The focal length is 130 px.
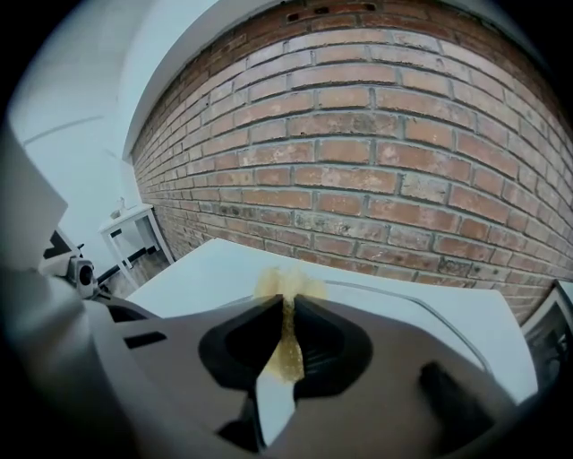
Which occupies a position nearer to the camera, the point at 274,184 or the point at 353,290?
the point at 353,290

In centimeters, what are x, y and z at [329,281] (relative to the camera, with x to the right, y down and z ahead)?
(7.5, 9.4, 23.1)

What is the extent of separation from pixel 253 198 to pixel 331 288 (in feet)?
1.11

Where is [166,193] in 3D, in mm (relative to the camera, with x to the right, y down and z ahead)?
(-836, -251, 735)

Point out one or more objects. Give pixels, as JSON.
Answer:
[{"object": "yellow sponge", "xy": [288, 351]}]

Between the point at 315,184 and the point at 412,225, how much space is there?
0.828 ft

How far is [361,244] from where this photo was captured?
32.5 cm

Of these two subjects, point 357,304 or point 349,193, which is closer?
point 357,304

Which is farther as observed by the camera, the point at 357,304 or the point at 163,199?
the point at 163,199

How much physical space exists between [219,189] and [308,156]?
0.36 metres

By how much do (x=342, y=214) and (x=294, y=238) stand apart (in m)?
0.16

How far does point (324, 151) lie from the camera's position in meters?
0.27

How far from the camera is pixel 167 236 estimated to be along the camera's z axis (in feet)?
3.62

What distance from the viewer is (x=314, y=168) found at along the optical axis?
30.0cm

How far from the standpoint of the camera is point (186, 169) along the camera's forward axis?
0.53 meters

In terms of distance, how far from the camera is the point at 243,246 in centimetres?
34.4

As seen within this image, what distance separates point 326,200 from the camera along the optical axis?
32.0 centimetres

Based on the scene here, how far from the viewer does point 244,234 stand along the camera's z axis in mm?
511
